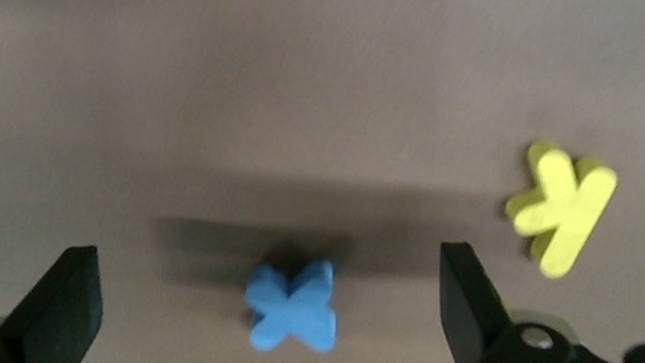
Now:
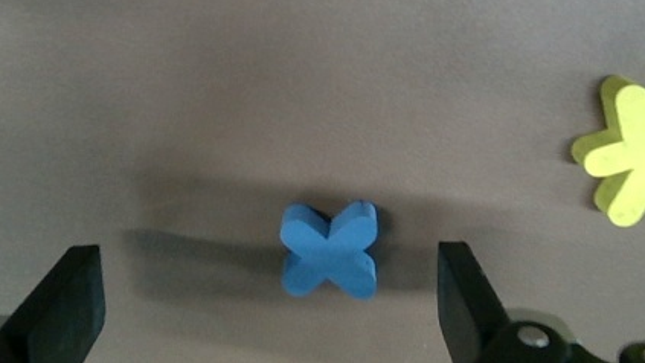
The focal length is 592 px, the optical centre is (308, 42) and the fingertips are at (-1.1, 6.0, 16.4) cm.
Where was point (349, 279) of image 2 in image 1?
[310, 331]
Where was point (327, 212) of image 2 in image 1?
[289, 270]
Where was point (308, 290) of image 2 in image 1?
[274, 342]
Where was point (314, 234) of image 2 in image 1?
[277, 292]
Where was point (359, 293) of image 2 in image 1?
[319, 344]
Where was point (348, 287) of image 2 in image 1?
[309, 338]
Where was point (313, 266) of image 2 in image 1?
[277, 320]
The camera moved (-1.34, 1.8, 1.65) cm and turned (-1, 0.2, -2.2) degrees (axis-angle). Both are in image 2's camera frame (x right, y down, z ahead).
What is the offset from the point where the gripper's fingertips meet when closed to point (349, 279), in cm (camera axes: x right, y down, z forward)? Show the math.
In image 1: (310, 331)
Lens distortion: small
Corrected for the turn = (310, 331) rotated by (1, -0.2, 2.2) degrees = (297, 318)
Disparity in x = 297 - 349 = -52 px
Pixels from centre = 297 - 308 = -11 px
Depth = (focal length × move right - pixels from centre × move ahead) / disparity = (592 × (-1.34) - (-11) × 1.65) / (-52) = (-793.28 - (-18.15)) / (-52) = -775.13 / (-52) = 14.9 cm
Right of the camera = (x - centre x) × depth / focal length = (349 - 308) × 14.9 / 592 = 1.0 cm
Down from the camera = (y - centre y) × depth / focal length = (279 - 42) × 14.9 / 592 = 6.0 cm
Offset = (right, down, depth) - fingertips = (1.0, 6.0, 14.9) - (-1.1, 6.0, 16.4) = (2.1, 0.0, -1.5) cm
Is that point where the fingertips would close? maybe
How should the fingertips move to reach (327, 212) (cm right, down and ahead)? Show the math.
In image 1: (289, 270)
Lens distortion: small
Corrected for the turn = (289, 270) rotated by (1, -0.2, 2.2) degrees = (279, 257)
Disparity in x = 279 - 327 = -48 px
Pixels from centre = 279 - 308 = -29 px
Depth = (focal length × move right - pixels from centre × move ahead) / disparity = (592 × (-1.34) - (-29) × 1.65) / (-48) = (-793.28 - (-47.85)) / (-48) = -745.43 / (-48) = 15.5 cm
Right of the camera = (x - centre x) × depth / focal length = (327 - 308) × 15.5 / 592 = 0.5 cm
Down from the camera = (y - centre y) × depth / focal length = (212 - 42) × 15.5 / 592 = 4.5 cm
Offset = (right, down, depth) - fingertips = (0.5, 4.5, 15.5) - (-1.1, 6.0, 16.4) = (1.6, -1.5, -0.9) cm
Is that point where the fingertips would close? maybe
